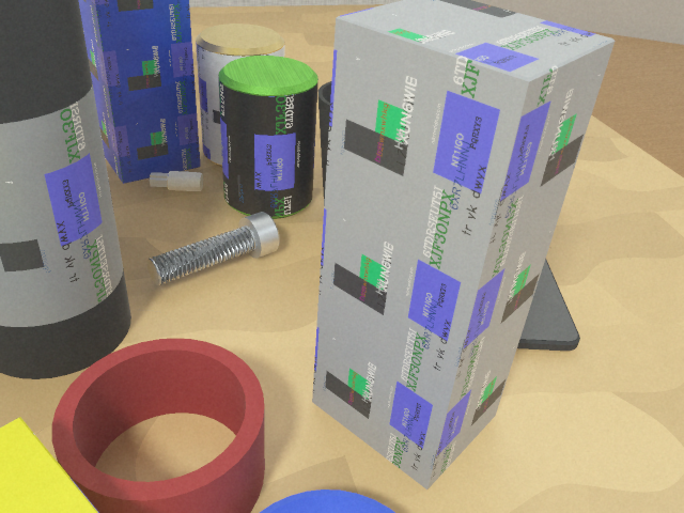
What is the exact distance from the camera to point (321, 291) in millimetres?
312

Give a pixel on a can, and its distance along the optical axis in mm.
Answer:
(267, 134), 463 mm

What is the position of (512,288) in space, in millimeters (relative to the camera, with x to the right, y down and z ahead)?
(74, 14, 278)

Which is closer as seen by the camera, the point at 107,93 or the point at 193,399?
the point at 193,399

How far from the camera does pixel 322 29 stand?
928mm

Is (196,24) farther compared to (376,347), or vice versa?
(196,24)

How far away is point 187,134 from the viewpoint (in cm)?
54.7

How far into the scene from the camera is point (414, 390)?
0.29 metres

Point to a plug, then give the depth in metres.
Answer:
[177,181], 0.528 metres

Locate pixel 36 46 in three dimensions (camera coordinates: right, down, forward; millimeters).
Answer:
(-129, -89, 269)

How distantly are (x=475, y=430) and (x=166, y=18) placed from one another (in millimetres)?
372

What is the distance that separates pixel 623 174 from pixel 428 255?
1.452 ft

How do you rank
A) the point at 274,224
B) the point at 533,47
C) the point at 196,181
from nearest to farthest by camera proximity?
1. the point at 533,47
2. the point at 274,224
3. the point at 196,181

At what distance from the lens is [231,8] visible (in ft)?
3.23

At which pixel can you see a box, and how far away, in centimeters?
[440, 213], 24.1 centimeters

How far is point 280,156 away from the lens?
47.6cm

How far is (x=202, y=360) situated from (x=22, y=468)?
103 millimetres

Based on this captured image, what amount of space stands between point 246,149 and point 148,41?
116 mm

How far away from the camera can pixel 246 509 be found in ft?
0.98

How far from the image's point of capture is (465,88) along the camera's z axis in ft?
0.69
